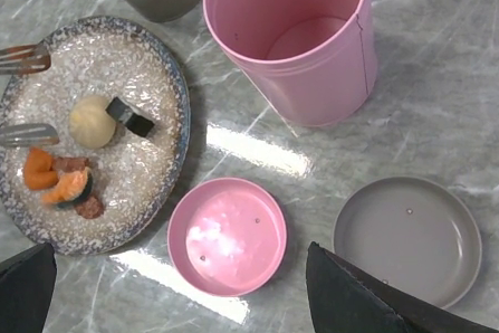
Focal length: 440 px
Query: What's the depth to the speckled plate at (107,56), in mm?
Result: The depth is 508 mm.
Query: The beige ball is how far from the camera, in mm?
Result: That's 463 mm.
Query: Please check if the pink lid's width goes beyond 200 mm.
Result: No.
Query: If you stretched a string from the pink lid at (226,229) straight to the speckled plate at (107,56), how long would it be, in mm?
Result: About 248 mm apart.
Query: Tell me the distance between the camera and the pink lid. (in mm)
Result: It's roughly 430 mm from the lens.
